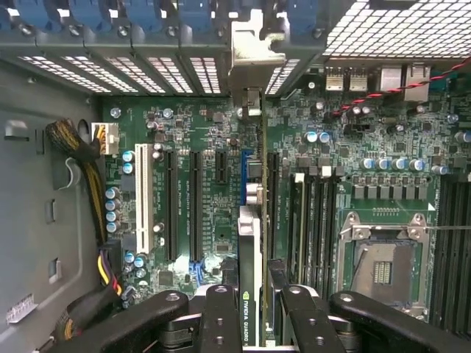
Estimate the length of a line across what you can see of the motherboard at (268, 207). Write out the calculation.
Real span ~ 27.3 cm
Edge pixels: (108, 211), (438, 203)
Span in pixels = sqrt((438 - 108)**2 + (211 - 203)**2) = 330 px
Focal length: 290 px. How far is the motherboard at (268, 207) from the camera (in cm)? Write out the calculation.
Depth = focal length * real span / span in pixels = 290 * 27.3 / 330 = 24.0 cm
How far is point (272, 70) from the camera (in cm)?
12.9
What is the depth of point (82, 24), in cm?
11.8
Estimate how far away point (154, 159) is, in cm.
23.0
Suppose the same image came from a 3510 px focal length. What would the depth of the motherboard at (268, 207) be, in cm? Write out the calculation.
Depth = focal length * real span / span in pixels = 3510 * 27.3 / 330 = 290.4 cm
